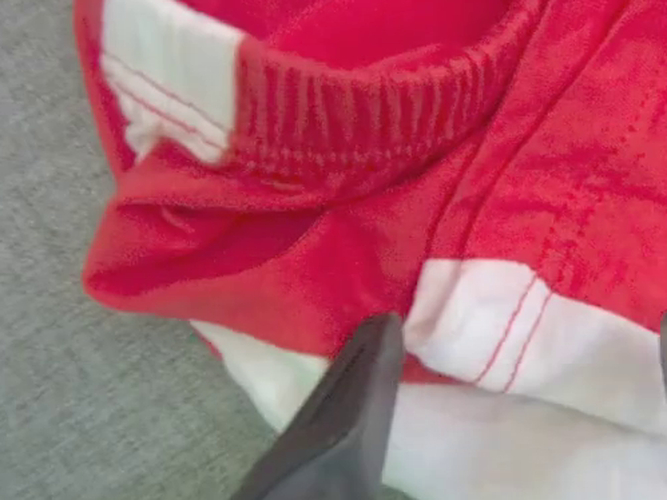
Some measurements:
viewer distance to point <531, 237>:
11.2 centimeters.
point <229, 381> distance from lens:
11.5 centimeters.
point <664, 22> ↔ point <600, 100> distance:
2.1 centimeters.
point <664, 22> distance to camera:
11.5 centimeters.
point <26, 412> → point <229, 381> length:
3.2 centimeters.
